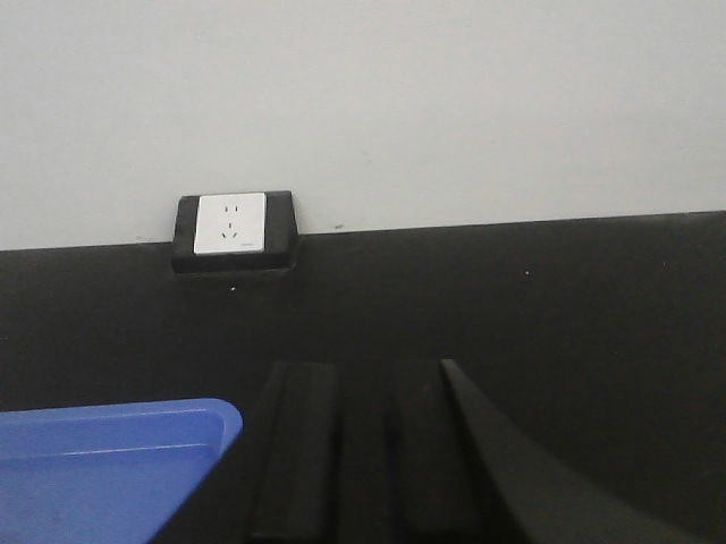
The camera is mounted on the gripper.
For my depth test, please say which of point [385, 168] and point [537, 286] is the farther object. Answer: point [385, 168]
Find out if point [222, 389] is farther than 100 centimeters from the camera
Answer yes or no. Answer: no
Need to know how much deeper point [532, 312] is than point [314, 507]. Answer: 51.8 centimeters
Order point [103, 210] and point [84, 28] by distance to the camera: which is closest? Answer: point [84, 28]
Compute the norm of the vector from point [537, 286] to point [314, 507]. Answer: 59.4 centimeters
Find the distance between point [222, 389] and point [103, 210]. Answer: 38.0 centimeters
